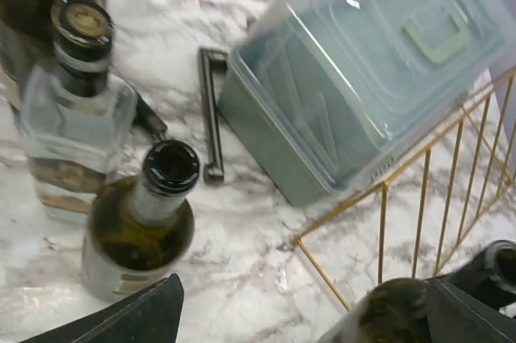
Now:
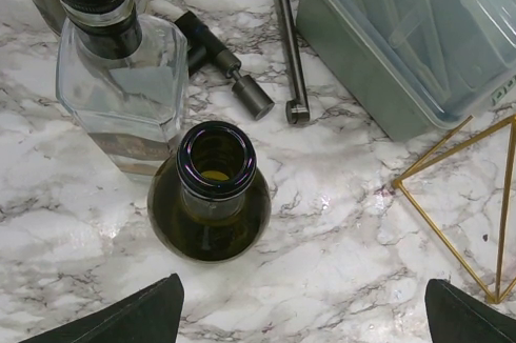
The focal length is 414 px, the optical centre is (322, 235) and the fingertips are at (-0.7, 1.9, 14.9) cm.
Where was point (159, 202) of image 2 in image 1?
[105, 209]
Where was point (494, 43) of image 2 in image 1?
[369, 133]
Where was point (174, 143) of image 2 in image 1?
[111, 175]
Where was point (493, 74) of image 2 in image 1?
[370, 155]
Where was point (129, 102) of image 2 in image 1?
[83, 133]
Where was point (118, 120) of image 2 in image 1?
[69, 147]
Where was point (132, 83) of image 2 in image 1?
[89, 118]
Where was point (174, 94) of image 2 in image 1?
[120, 133]
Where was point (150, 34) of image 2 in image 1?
[110, 85]
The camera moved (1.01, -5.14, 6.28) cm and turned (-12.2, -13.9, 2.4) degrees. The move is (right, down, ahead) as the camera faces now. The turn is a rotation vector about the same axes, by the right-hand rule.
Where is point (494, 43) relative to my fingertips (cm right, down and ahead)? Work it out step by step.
Match in image 1: (369, 133)
Lens distortion: small
Without the rotation = (369, 133) rotated by (12.2, 13.9, -2.4) degrees = (478, 18)
Disparity in y = 18 - 43 = -25 px
Pixels from centre = 18 - 235 = -217 px
Depth = (focal length · move down - pixels from centre · move ahead) / disparity = (414 · (-5.14) - (-217) · 6.28) / (-25) = (-2127.96 - (-1362.76)) / (-25) = -765.2 / (-25) = 30.6 cm
Right of the camera ≈ 12.8 cm
Down from the camera ≈ -14.4 cm
Offset = (right, down, depth) - fingertips = (12.8, -14.4, 30.6) - (-0.7, 1.9, 14.9) = (13.5, -16.3, 15.7) cm
Between the fingers? no
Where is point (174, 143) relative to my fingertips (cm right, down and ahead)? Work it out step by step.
Match in image 1: (111, 175)
Lens distortion: small
Without the rotation = (111, 175) rotated by (12.2, 13.9, -2.4) degrees = (215, 97)
Disparity in y = 97 - 143 = -46 px
Pixels from centre = 97 - 235 = -138 px
Depth = (focal length · move down - pixels from centre · move ahead) / disparity = (414 · (-5.14) - (-138) · 6.28) / (-46) = (-2127.96 - (-866.64)) / (-46) = -1261.32 / (-46) = 27.4 cm
Right of the camera = (x - centre x) · depth / focal length = (174 - 322) · 27.4 / 414 = -9.8 cm
Down from the camera = (y - centre y) · depth / focal length = (143 - 235) · 27.4 / 414 = -6.1 cm
Offset = (right, down, depth) - fingertips = (-9.8, -6.1, 27.4) - (-0.7, 1.9, 14.9) = (-9.1, -8.0, 12.5) cm
Between the fingers? no
